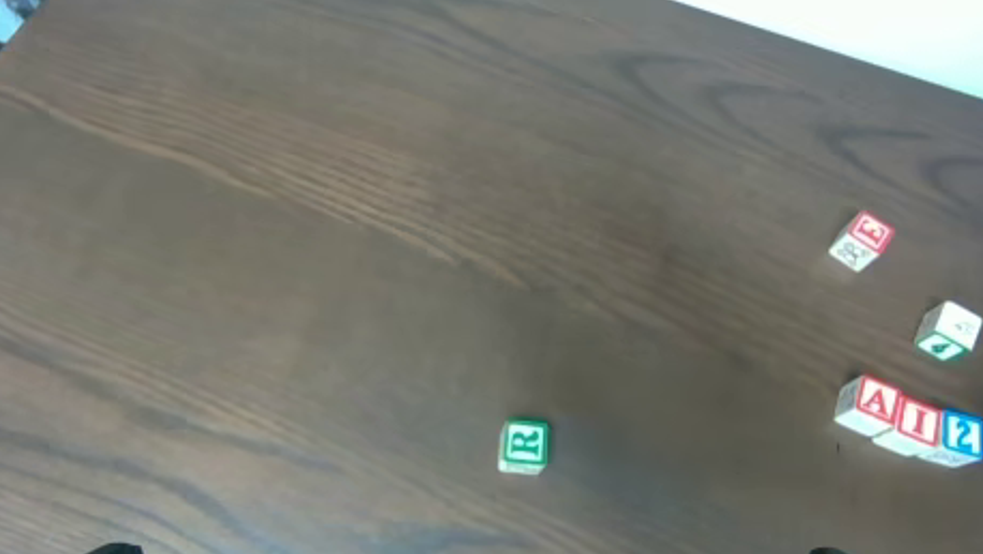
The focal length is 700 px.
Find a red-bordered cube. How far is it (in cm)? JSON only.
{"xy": [913, 439], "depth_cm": 48.7}
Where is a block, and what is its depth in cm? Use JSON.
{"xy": [949, 325], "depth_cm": 51.9}
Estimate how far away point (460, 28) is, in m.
0.646
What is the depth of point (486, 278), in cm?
55.0
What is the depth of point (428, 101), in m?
0.612
